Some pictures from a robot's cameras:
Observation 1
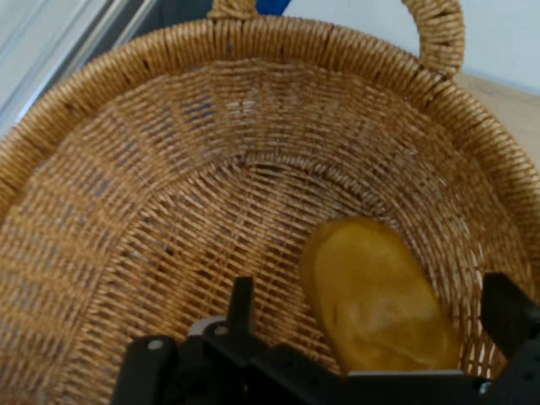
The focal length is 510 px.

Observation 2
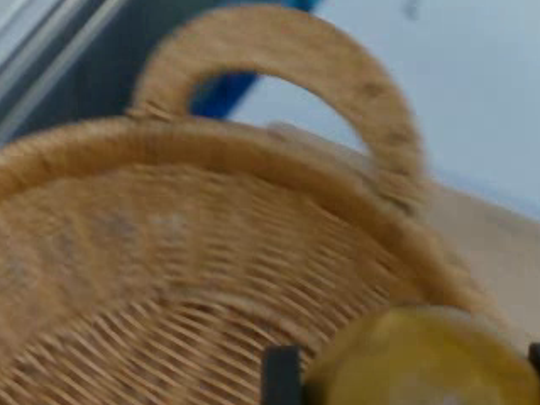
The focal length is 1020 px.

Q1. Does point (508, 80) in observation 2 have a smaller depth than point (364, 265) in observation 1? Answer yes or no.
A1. no

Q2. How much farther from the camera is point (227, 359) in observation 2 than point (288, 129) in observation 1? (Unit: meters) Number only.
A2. 0.121

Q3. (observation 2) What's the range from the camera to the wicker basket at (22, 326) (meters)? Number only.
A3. 0.414

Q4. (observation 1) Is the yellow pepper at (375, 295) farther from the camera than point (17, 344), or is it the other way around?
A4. point (17, 344)

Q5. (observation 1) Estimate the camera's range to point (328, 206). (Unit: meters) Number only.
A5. 0.279

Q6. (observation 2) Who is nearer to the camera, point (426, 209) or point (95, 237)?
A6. point (426, 209)

